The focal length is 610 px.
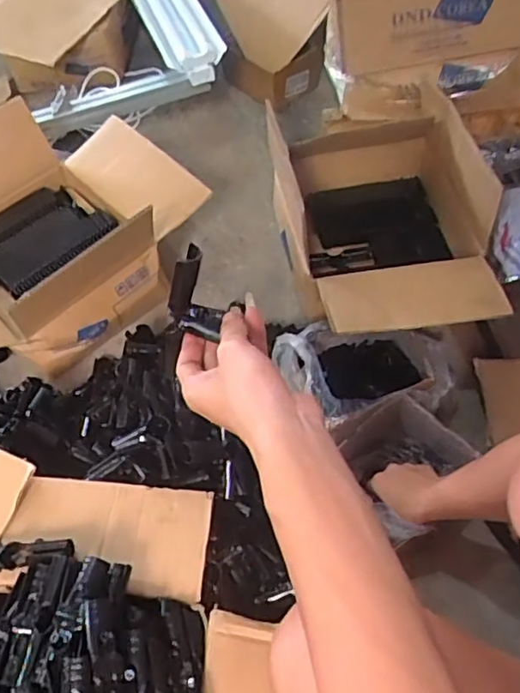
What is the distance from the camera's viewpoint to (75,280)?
2.982 ft

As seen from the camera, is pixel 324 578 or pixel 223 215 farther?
pixel 223 215

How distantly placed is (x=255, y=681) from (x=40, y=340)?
590 mm

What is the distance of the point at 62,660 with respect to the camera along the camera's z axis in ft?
1.98

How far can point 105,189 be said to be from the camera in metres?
1.16

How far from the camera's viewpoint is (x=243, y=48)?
1.31 metres

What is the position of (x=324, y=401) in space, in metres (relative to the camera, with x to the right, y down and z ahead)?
(0.091, 0.078, 0.861)

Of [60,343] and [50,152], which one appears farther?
[50,152]

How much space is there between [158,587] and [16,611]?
0.16 meters

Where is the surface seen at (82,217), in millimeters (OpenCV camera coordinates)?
(-325, -237, 1112)

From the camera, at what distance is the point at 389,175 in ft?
3.95

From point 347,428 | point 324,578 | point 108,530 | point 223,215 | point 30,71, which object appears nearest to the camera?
point 324,578

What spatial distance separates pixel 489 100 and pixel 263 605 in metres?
0.89

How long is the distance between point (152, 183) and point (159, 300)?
9.19 inches

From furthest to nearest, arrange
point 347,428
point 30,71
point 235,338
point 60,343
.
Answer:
point 30,71
point 60,343
point 347,428
point 235,338

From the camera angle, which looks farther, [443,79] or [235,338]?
[443,79]

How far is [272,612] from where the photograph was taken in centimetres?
75.8

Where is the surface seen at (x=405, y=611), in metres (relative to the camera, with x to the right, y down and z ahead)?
(0.089, 0.162, 0.374)

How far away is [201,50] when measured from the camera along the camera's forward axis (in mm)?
1206

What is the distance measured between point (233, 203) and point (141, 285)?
331mm

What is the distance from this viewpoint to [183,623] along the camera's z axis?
0.68 metres

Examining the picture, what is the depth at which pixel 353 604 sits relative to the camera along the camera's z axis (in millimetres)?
371

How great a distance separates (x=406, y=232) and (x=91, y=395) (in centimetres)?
60.7
